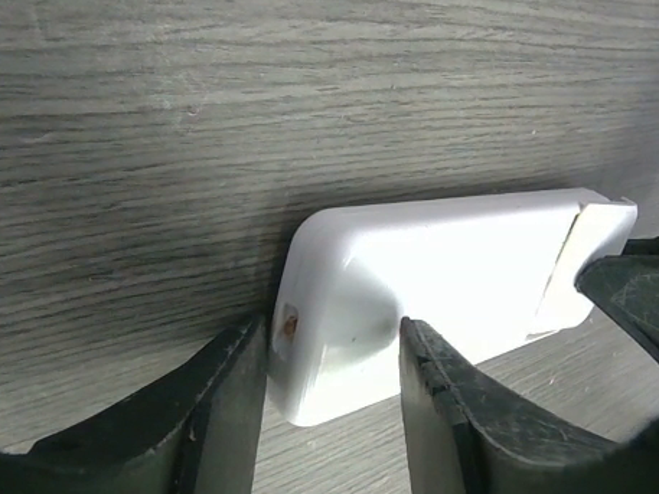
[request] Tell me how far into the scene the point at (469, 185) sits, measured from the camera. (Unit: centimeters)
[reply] 18.1 cm
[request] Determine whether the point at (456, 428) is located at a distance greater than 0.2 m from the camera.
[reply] no
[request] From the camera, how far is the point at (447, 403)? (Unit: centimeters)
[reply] 8.9 cm
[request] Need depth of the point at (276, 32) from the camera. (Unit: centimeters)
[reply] 12.0 cm
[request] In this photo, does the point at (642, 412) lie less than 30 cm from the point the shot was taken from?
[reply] no
